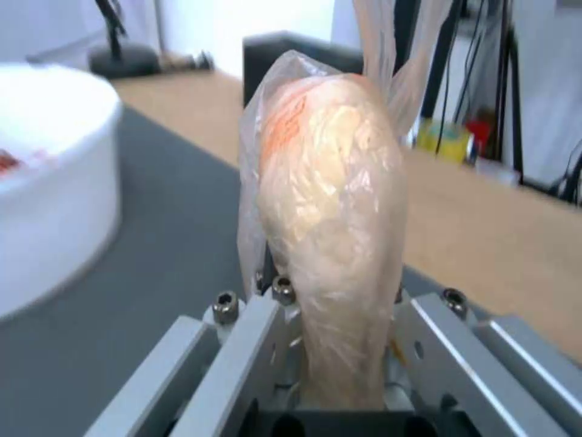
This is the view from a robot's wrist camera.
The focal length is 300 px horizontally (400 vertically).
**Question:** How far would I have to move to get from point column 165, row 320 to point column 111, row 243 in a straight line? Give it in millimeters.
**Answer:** 102 millimeters.

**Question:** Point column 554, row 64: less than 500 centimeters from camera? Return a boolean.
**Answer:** True

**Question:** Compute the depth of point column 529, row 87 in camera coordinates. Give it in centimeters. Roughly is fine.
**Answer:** 220 centimeters.

